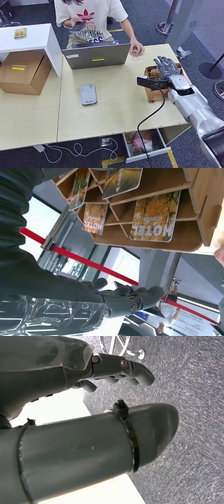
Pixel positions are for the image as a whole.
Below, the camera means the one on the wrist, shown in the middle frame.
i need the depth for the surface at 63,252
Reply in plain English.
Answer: The z-distance from the camera to the surface at 63,252 is 42.6in.
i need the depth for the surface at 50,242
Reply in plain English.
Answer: The z-distance from the camera to the surface at 50,242 is 42.5in.
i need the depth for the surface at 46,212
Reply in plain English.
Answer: The z-distance from the camera to the surface at 46,212 is 86.3in.
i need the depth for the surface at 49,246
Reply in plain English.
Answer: The z-distance from the camera to the surface at 49,246 is 42.2in.
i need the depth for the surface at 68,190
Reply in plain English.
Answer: The z-distance from the camera to the surface at 68,190 is 8.4in.
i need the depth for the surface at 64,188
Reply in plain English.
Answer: The z-distance from the camera to the surface at 64,188 is 8.3in.
